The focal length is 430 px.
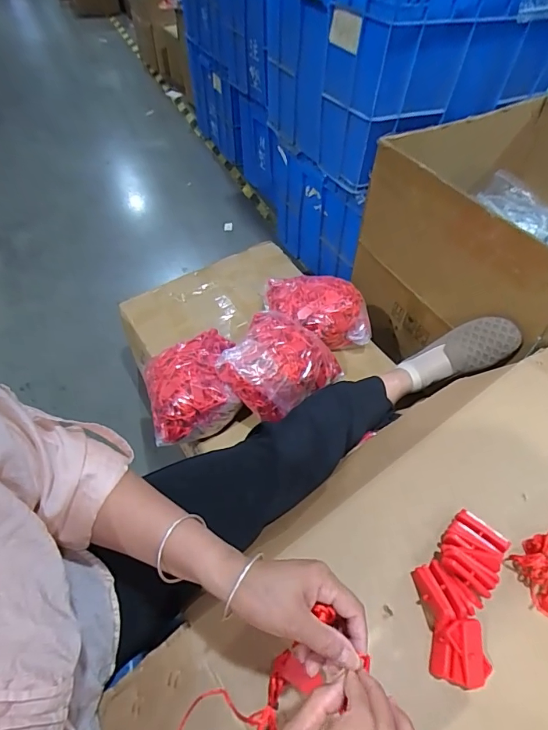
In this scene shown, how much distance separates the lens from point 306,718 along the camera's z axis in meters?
0.304

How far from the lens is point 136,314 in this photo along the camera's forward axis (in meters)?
1.035

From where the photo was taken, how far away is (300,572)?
13.63 inches

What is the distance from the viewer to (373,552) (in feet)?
1.619

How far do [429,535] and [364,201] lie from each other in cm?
82.0

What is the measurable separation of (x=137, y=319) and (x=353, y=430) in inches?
23.79

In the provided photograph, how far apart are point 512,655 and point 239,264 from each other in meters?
0.961

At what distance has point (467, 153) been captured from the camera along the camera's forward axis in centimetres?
104.9

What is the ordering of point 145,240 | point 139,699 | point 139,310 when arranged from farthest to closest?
point 145,240 > point 139,310 > point 139,699

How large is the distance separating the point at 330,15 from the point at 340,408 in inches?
33.07

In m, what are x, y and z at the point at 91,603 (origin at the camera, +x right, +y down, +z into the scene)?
(-0.188, 0.246, 0.442)

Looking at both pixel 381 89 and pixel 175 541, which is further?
pixel 381 89

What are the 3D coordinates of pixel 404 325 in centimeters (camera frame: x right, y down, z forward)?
(32.5, -9.8, 107.3)

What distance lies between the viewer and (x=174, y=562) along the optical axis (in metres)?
0.373

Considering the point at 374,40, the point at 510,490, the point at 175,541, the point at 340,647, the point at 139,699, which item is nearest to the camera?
the point at 340,647

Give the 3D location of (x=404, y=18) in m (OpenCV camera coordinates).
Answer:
(0.246, -0.657, 0.813)

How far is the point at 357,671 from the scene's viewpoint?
0.325 metres

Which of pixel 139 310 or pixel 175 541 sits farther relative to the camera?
pixel 139 310

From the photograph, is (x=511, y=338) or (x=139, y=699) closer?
(x=139, y=699)

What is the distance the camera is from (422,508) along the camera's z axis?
1.735ft

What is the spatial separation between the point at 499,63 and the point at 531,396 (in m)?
0.803

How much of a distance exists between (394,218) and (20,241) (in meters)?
1.440

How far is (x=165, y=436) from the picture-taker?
0.781 meters
